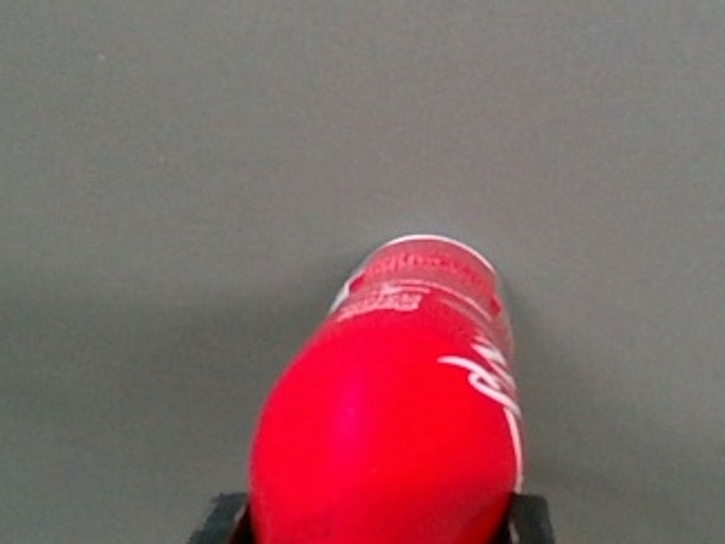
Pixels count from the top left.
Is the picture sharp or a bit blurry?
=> A bit blurry and grainy
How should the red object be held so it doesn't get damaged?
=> Grip it gently, without squeezing hard
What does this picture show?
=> A shiny red drink container with white lettering sits between dark gripper fingers against a plain grey surface.
Can you tell how far the spot at (x=582, y=502) is from the camera? (Unit: inches) Round it. Reply in plain English.
=> I'd estimate 11in.
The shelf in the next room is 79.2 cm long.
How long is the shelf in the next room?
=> 79.2 cm
